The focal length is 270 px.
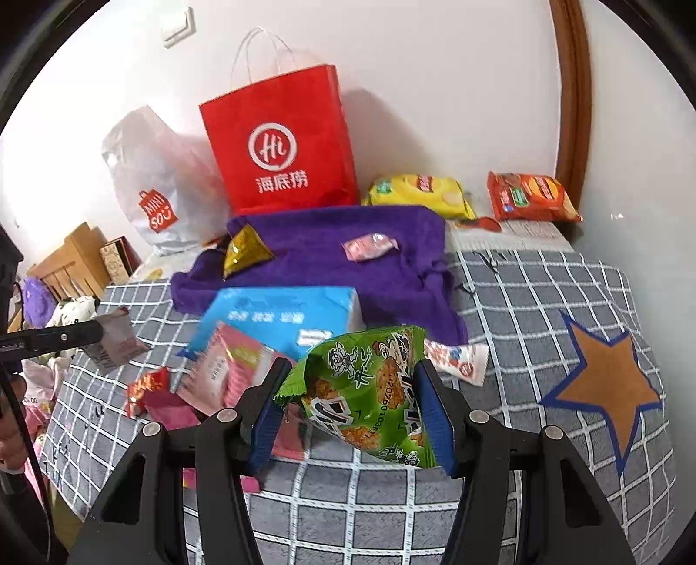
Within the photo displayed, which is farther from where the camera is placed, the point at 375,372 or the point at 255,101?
the point at 255,101

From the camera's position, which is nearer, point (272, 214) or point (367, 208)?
point (367, 208)

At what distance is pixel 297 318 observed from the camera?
0.730 ft

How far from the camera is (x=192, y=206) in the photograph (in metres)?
0.422

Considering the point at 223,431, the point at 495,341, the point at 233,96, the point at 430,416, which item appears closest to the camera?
the point at 223,431

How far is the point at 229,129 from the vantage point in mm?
344

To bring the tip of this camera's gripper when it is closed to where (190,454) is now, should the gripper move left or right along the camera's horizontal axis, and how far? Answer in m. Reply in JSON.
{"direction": "left", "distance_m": 0.051}

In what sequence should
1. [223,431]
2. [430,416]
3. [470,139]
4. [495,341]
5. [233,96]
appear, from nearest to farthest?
1. [223,431]
2. [430,416]
3. [495,341]
4. [233,96]
5. [470,139]

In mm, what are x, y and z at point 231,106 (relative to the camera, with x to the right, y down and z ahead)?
(-194, -302, 314)

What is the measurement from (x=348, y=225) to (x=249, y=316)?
24.9 cm

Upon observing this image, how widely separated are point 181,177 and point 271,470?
18.86 inches

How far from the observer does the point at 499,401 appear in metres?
0.194

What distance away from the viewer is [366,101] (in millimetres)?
405

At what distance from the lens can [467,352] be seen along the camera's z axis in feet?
0.738

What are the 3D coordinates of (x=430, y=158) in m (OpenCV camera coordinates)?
(0.153, -0.273, 0.469)

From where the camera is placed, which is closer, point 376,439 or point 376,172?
point 376,439

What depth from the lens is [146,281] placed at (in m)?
0.395

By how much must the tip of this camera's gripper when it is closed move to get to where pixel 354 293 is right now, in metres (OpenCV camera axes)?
(0.000, -0.039, 0.113)

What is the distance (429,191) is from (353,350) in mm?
405

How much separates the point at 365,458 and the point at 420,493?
0.053m

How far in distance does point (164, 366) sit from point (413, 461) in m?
0.311

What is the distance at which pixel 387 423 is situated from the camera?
0.096 m

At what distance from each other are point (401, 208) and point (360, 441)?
0.367 metres

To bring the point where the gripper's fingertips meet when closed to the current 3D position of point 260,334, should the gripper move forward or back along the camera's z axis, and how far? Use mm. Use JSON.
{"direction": "forward", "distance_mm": 88}

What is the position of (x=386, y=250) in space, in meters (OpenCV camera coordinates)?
(0.042, -0.059, 0.347)

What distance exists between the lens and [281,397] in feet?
0.290

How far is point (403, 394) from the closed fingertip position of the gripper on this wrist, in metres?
0.035
